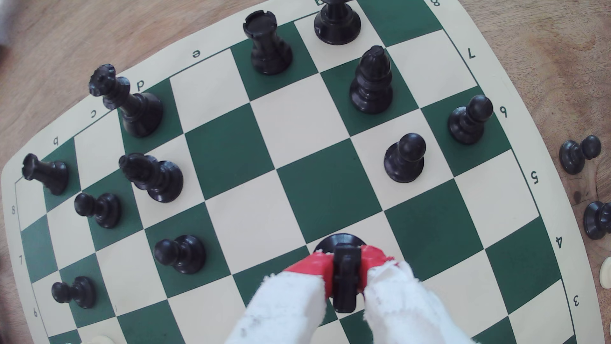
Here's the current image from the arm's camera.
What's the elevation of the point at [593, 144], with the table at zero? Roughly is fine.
3 centimeters.
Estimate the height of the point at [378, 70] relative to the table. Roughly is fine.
4 centimeters.
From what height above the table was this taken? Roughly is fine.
18 centimeters.
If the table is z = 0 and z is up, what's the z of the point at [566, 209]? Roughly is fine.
0 centimeters.
